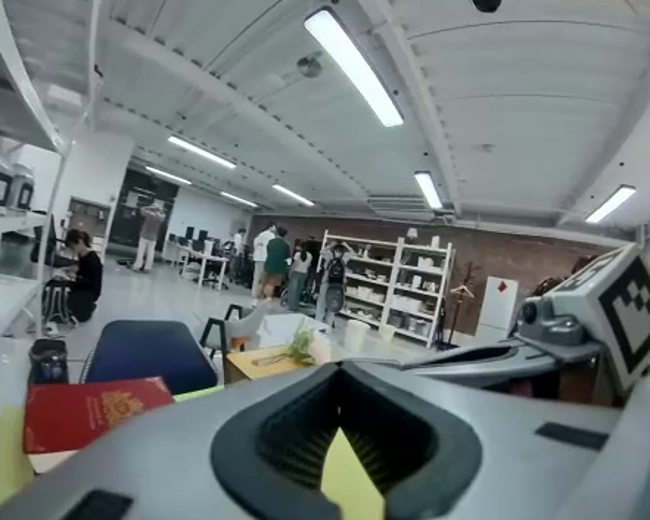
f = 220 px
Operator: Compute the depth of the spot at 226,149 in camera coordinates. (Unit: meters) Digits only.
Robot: 3.85
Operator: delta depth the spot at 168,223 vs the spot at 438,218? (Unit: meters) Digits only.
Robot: 0.91
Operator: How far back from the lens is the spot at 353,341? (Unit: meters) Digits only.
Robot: 3.08
